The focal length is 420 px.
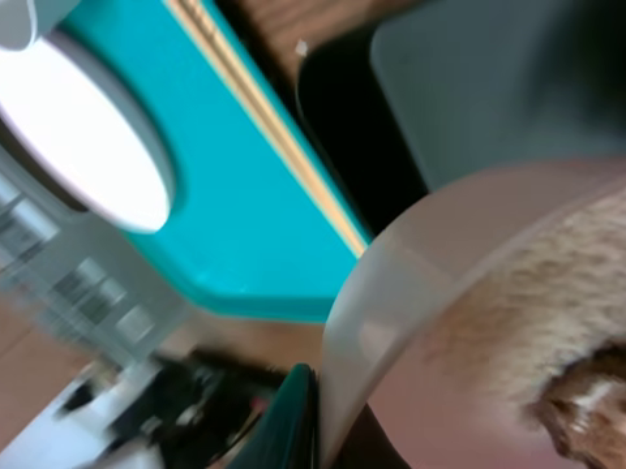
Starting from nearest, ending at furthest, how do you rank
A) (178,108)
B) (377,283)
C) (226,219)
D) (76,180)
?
(377,283) < (178,108) < (226,219) < (76,180)

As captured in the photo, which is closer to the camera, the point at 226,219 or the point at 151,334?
the point at 226,219

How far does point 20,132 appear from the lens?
0.381 meters

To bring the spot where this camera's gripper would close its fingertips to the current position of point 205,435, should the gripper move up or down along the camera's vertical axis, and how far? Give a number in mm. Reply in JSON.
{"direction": "down", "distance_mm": 229}

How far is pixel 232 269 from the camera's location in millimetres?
392

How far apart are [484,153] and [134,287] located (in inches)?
16.86

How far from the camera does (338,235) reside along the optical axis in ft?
0.876

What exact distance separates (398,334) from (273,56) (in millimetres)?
174

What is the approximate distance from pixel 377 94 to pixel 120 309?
0.409 metres

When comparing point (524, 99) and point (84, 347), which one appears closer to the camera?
point (524, 99)

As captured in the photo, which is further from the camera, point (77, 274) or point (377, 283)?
point (77, 274)

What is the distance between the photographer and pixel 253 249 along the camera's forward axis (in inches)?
13.53

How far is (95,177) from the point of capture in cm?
38.7

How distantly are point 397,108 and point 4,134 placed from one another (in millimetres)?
420

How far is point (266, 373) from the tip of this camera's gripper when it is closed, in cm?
48.9

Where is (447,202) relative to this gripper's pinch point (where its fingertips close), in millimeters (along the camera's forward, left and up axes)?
(-5, -28, 41)

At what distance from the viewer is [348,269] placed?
11.33 inches

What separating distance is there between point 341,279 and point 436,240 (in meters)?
0.226

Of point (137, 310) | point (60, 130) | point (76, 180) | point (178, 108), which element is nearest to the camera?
point (178, 108)

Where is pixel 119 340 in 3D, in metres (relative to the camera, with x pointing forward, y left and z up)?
(0.476, 0.217, -0.119)

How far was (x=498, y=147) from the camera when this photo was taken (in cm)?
16.8

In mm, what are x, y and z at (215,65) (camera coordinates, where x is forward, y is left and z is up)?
(214, 49, 85)

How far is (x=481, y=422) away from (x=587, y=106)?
0.356 ft

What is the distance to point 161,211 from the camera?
34.6 centimetres

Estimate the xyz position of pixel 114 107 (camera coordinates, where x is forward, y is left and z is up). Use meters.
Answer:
(0.261, 0.123, 0.079)

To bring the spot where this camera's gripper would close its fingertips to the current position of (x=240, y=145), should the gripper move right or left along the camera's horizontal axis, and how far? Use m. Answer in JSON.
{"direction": "left", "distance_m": 0.045}

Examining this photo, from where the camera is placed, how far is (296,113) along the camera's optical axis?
0.683 feet
